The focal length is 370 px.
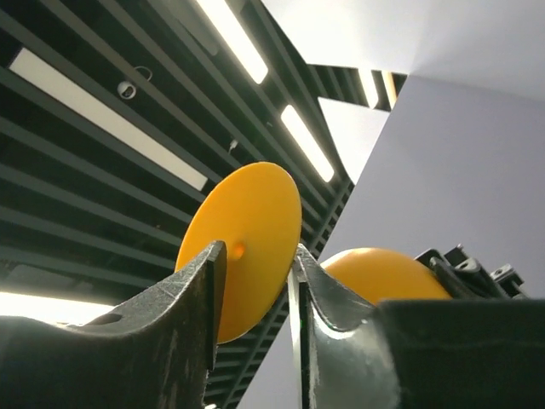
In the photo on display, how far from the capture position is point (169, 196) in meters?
2.076

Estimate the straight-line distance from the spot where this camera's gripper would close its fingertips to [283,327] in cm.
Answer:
84.5

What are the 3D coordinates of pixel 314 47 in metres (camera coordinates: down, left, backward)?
(-0.429, -0.115, -1.003)

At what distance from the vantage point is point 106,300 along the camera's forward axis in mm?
2026

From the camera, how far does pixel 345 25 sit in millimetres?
856

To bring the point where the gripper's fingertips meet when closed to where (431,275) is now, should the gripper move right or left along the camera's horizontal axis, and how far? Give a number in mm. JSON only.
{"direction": "right", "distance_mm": 93}

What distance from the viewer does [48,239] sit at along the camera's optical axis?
1.634 m

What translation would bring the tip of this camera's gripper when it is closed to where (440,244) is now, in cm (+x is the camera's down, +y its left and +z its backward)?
(7.0, -38.0, -67.0)

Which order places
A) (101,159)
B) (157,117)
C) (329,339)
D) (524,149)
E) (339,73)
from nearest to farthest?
(329,339), (524,149), (101,159), (157,117), (339,73)

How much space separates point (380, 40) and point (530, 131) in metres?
0.386

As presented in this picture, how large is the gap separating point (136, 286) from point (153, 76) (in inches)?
46.38

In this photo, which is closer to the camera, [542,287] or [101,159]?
[542,287]

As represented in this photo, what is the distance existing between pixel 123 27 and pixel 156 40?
167 mm

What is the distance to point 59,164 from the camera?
4.960 feet

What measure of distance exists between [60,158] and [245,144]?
1.126m

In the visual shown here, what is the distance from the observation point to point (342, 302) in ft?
0.271

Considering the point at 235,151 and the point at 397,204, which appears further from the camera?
the point at 235,151

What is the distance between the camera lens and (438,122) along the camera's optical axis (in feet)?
2.901

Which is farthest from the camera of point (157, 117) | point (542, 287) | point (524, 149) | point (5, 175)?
point (157, 117)

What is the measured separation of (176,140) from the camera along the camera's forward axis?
6.370 feet

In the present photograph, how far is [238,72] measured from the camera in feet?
6.799

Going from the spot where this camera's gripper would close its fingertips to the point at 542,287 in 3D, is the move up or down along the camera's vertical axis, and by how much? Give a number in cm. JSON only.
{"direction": "down", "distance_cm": 14.5}

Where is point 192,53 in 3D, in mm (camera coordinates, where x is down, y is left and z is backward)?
(-729, 388, -1773)

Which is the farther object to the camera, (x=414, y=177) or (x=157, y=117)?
(x=157, y=117)

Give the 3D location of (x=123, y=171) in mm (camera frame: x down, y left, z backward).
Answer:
(-156, 711, -1754)

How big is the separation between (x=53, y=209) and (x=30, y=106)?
442 millimetres

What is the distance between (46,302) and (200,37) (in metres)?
1.432
